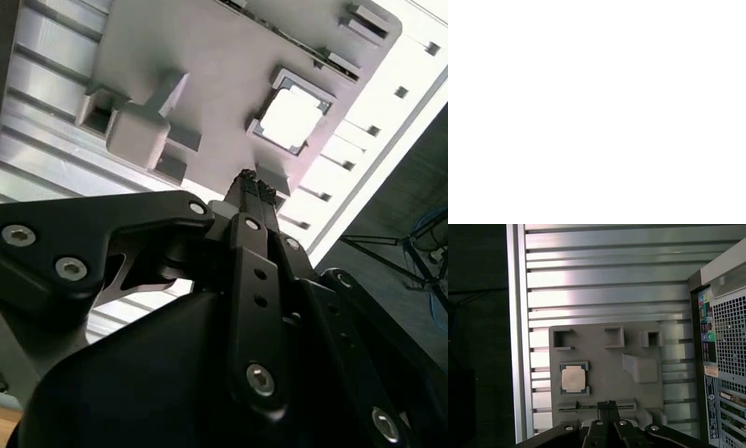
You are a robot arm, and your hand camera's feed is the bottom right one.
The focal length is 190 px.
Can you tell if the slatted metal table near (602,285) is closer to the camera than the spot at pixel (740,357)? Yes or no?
no
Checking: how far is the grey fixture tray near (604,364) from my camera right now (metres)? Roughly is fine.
0.36
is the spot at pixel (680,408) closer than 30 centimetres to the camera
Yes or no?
no
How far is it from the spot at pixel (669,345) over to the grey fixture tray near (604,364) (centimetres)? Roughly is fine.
14
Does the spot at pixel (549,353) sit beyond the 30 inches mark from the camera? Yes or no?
no
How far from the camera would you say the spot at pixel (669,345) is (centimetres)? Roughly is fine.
37
